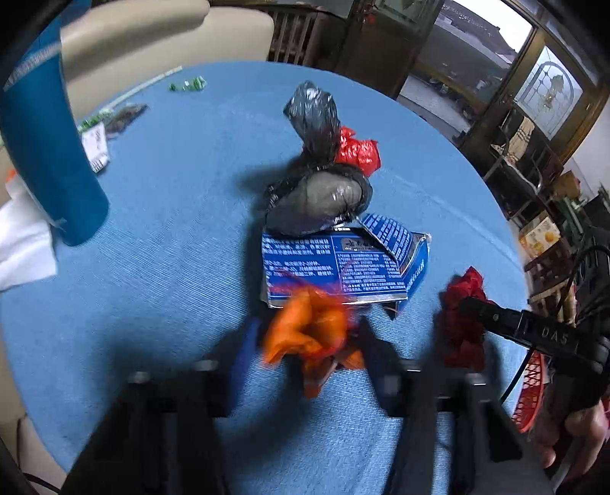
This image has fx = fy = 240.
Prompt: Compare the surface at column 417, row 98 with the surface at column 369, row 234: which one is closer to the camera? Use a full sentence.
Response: Looking at the surface at column 417, row 98 and the surface at column 369, row 234, the camera sits closer to the surface at column 369, row 234.

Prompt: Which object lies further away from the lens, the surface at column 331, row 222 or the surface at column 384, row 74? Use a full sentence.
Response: Looking at the surface at column 331, row 222 and the surface at column 384, row 74, the one further back is the surface at column 384, row 74.

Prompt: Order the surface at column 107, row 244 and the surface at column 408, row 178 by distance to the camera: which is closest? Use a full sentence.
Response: Of the surface at column 107, row 244 and the surface at column 408, row 178, the camera is closer to the surface at column 107, row 244.

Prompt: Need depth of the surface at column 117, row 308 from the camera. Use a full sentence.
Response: The surface at column 117, row 308 is at a depth of 12.7 cm.

